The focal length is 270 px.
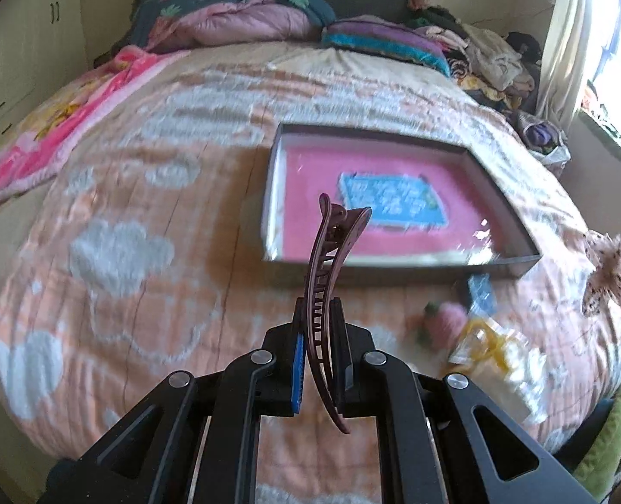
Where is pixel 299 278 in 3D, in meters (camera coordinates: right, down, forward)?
(-0.009, 0.021, 0.209)

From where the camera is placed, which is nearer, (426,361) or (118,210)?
(426,361)

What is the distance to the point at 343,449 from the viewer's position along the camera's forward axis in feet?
0.50

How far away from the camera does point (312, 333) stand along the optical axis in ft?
0.32

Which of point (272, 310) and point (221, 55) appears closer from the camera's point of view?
point (272, 310)

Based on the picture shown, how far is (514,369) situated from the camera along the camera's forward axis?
16.6 cm

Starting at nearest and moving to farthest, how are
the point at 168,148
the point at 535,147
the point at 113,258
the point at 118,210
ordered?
the point at 113,258 < the point at 118,210 < the point at 168,148 < the point at 535,147

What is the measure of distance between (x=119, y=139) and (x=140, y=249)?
0.966 ft

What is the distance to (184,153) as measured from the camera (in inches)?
12.51

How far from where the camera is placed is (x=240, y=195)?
0.917ft

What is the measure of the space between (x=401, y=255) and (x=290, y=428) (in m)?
0.18

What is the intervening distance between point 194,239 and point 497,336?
0.956 feet

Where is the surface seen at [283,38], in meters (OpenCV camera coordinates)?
(-0.134, -0.998, 0.946)

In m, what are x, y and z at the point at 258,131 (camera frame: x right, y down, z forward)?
(-0.080, -0.183, 0.369)

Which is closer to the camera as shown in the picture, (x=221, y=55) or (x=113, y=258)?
(x=113, y=258)

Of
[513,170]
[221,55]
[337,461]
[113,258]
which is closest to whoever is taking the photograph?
[337,461]

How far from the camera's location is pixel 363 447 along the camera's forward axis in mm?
152

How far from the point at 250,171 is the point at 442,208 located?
240 mm

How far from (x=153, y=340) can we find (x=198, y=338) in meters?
0.04

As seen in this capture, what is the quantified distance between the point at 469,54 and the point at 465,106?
3.568 ft

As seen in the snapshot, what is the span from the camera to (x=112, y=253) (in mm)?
217

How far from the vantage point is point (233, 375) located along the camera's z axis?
7.0 cm

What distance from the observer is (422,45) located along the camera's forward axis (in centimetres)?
85.2
